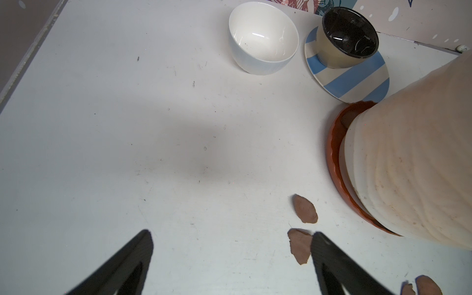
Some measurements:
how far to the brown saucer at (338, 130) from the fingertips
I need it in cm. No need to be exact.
29 centimeters.

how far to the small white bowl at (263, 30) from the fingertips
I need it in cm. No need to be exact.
33 centimeters.

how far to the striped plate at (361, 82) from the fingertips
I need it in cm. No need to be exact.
41 centimeters.

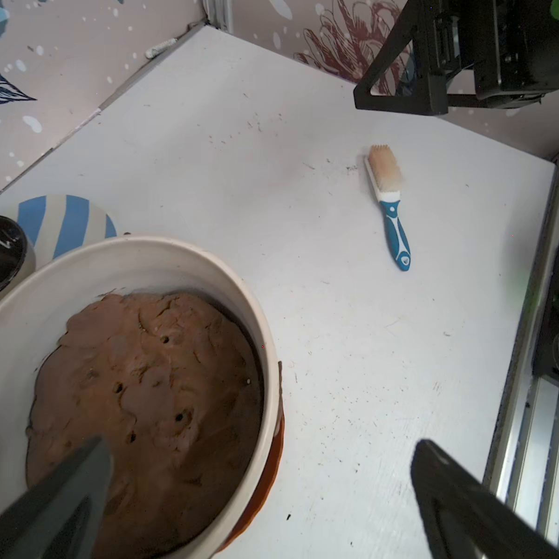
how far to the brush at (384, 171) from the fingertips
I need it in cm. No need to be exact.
44 centimeters.

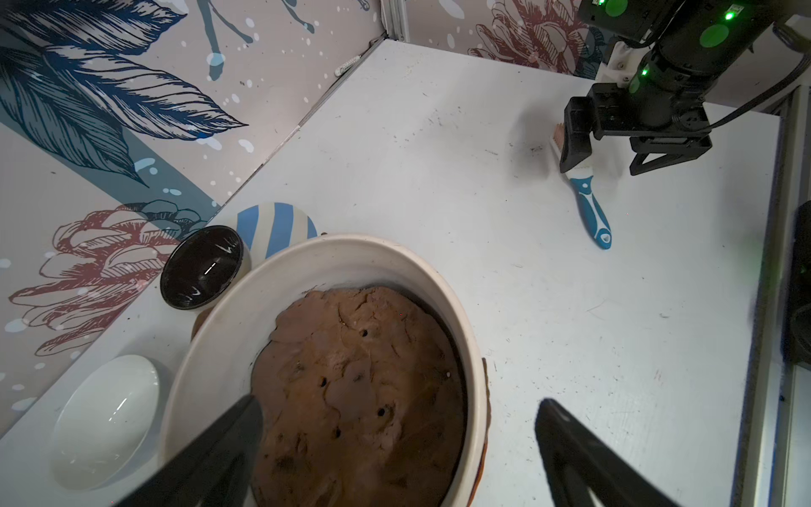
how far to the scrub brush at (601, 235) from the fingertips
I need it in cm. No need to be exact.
37 centimeters.

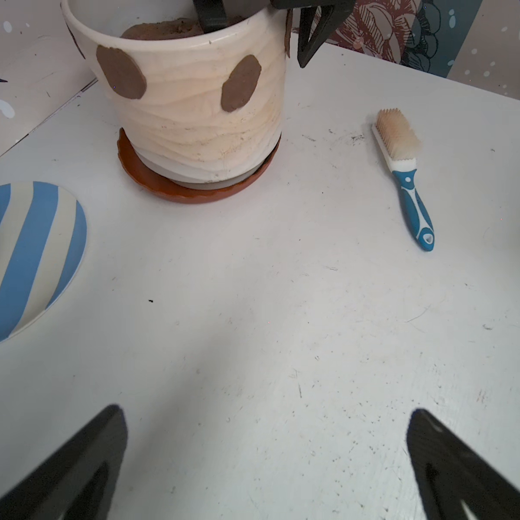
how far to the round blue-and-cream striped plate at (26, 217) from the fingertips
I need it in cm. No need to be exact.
40 centimeters.

